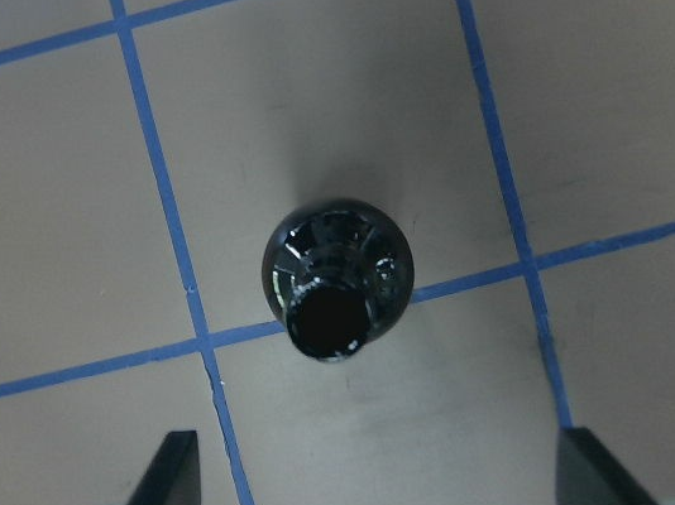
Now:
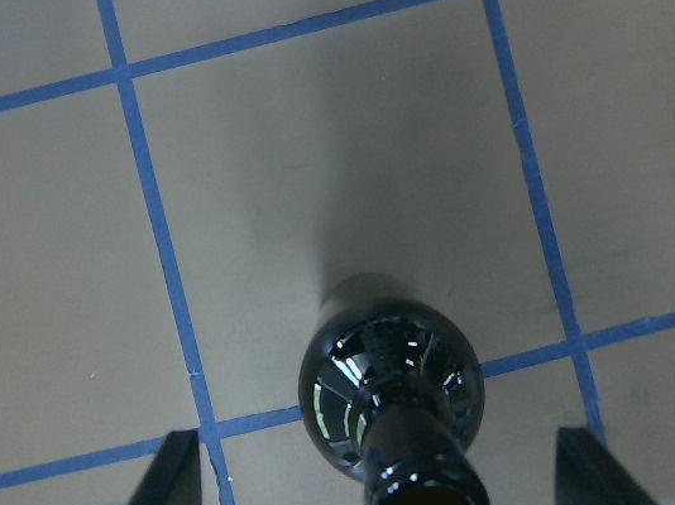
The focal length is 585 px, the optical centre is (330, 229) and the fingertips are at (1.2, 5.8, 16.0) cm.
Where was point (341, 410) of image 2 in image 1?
[289, 283]
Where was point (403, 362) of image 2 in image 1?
[344, 244]
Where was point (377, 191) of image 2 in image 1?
[349, 127]
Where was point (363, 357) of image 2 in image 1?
[311, 242]
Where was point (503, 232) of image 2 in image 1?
[463, 165]
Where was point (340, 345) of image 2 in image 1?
[293, 233]
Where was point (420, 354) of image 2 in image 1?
[360, 241]
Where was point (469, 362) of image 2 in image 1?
[402, 254]
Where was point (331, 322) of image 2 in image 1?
[289, 218]
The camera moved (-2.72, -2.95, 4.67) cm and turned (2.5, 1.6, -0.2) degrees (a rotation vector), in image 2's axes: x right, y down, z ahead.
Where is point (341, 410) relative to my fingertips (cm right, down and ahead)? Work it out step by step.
Same point in image 1: (289, 283)
Lens distortion: small
Without the rotation = (289, 283) rotated by (-2.5, -1.6, 0.2) degrees = (272, 309)
Shift in y = 309 - 410 = -101 px
Pixels from centre = 309 - 229 = 80 px
Depth = (focal length * move down - pixels from centre * move ahead) / shift = (585 * (-2.95) - 80 * 4.67) / (-101) = (-1725.75 - 373.6) / (-101) = -2099.35 / (-101) = 20.8 cm
Right of the camera = (x - centre x) * depth / focal length = (341 - 330) * 20.8 / 585 = 0.4 cm
Down from the camera = (y - centre y) * depth / focal length = (410 - 229) * 20.8 / 585 = 6.4 cm
Offset = (right, down, depth) - fingertips = (0.4, 6.4, 20.8) - (1.2, 5.8, 16.0) = (-0.8, 0.6, 4.8) cm
Between the fingers? no
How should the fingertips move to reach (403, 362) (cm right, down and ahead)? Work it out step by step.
Same point in image 1: (344, 244)
Lens distortion: small
Without the rotation = (344, 244) rotated by (-2.5, -1.6, 0.2) degrees = (328, 270)
Shift in y = 270 - 362 = -92 px
Pixels from centre = 270 - 229 = 41 px
Depth = (focal length * move down - pixels from centre * move ahead) / shift = (585 * (-2.95) - 41 * 4.67) / (-92) = (-1725.75 - 191.47) / (-92) = -1917.22 / (-92) = 20.8 cm
Right of the camera = (x - centre x) * depth / focal length = (403 - 330) * 20.8 / 585 = 2.6 cm
Down from the camera = (y - centre y) * depth / focal length = (362 - 229) * 20.8 / 585 = 4.7 cm
Offset = (right, down, depth) - fingertips = (2.6, 4.7, 20.8) - (1.2, 5.8, 16.0) = (1.4, -1.1, 4.8) cm
Between the fingers? no
